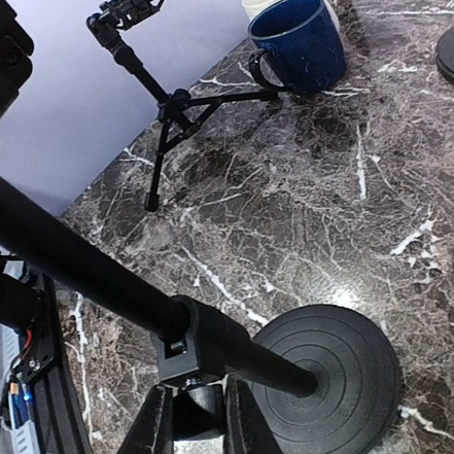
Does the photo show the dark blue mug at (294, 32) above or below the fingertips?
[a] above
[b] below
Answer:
[a]
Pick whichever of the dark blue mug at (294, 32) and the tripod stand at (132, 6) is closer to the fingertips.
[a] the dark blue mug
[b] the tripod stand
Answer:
[a]
